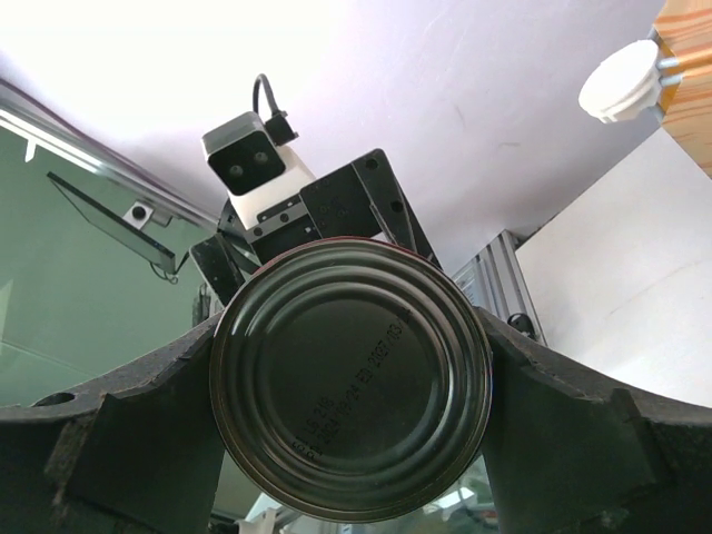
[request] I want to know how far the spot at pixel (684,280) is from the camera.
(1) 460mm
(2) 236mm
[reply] 1
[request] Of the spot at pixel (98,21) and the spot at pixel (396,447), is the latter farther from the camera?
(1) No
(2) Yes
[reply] 1
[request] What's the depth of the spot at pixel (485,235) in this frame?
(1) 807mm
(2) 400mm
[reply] 1
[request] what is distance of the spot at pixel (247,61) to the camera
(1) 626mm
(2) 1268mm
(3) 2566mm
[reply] 1
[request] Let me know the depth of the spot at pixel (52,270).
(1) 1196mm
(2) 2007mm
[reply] 1
